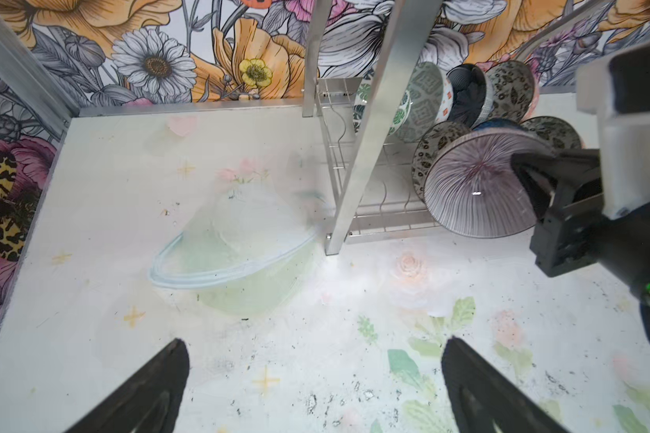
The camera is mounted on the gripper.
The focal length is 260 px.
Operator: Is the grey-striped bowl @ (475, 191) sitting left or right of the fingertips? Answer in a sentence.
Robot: The grey-striped bowl @ (475, 191) lies to the gripper's right.
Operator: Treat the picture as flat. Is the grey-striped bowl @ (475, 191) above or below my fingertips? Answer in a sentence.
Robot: In the picture, the grey-striped bowl @ (475, 191) is above the fingertips.
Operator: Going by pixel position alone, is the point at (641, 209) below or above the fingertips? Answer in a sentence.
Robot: The point at (641, 209) appears above the fingertips in the camera image.
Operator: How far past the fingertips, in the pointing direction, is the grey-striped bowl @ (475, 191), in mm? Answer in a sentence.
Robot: In the gripper's forward direction, the gap from the tips to the grey-striped bowl @ (475, 191) measures 199 millimetres.
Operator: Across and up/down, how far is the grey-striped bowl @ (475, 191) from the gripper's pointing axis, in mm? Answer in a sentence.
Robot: To center the grey-striped bowl @ (475, 191) on the tool axis, the gripper moves 176 millimetres to the right and 27 millimetres down.
